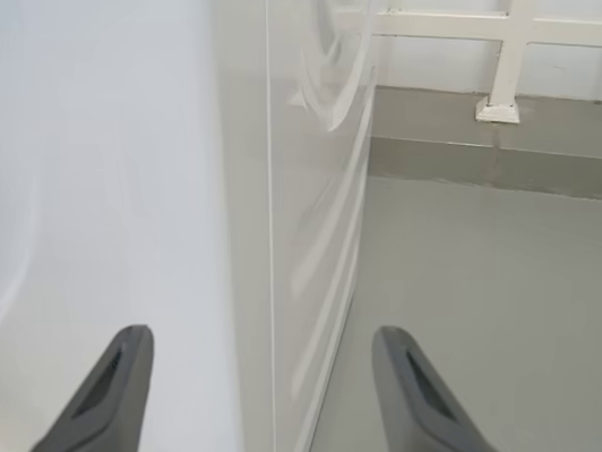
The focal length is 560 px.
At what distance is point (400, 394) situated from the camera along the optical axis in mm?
88

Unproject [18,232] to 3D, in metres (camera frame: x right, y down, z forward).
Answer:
(-0.127, 0.002, 0.238)

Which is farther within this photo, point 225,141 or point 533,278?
point 533,278

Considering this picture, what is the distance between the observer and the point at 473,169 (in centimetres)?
102.7

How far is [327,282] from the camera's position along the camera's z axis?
0.475 meters

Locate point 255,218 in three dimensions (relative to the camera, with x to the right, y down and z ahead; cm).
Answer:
(-2.0, -0.3, 22.7)

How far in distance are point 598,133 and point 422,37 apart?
1.225 feet

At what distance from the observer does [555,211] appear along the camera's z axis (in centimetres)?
97.2

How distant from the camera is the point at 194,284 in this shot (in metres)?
0.215

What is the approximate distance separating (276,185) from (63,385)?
15.5 centimetres

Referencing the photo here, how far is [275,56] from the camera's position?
0.222 m

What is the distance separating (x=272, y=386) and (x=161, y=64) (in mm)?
193

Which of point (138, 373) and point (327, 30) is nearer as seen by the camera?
point (138, 373)

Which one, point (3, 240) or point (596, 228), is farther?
point (596, 228)

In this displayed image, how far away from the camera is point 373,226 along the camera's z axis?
927 mm

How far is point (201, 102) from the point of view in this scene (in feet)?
0.574

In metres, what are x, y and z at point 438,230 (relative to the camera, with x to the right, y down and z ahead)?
(0.216, 0.009, 0.919)

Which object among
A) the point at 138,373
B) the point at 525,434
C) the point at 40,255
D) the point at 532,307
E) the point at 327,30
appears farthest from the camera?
the point at 532,307

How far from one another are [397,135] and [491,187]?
0.191 meters

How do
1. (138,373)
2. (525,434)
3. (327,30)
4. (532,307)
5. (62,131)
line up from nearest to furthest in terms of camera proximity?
(138,373)
(62,131)
(327,30)
(525,434)
(532,307)

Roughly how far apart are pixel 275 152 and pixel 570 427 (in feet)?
1.697

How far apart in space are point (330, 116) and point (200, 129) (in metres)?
0.200

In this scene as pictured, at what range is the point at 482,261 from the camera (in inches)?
33.42
